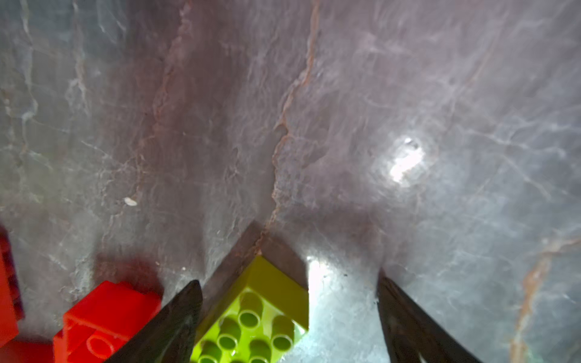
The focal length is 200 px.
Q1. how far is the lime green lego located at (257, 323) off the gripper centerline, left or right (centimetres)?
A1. left by 1.1 cm

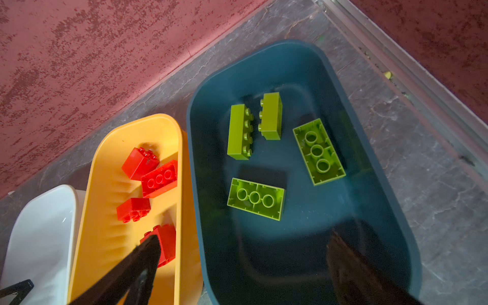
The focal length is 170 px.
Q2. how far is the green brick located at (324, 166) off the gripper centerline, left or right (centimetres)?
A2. right by 9.1 cm

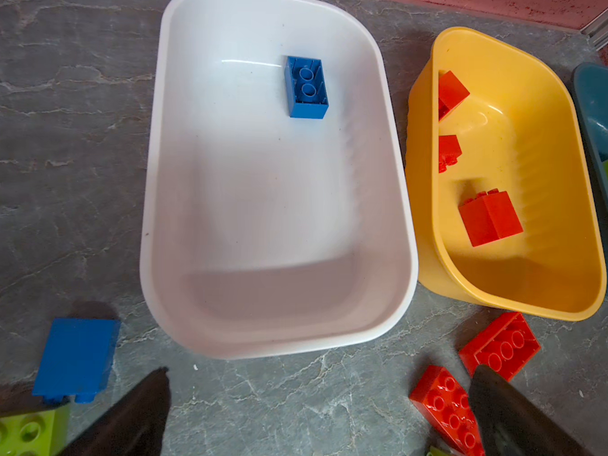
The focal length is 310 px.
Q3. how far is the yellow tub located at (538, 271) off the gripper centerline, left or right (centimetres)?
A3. right by 21.2 cm

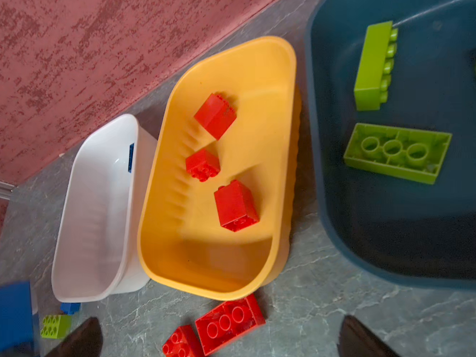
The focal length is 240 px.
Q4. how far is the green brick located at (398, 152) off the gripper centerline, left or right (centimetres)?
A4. right by 14.6 cm

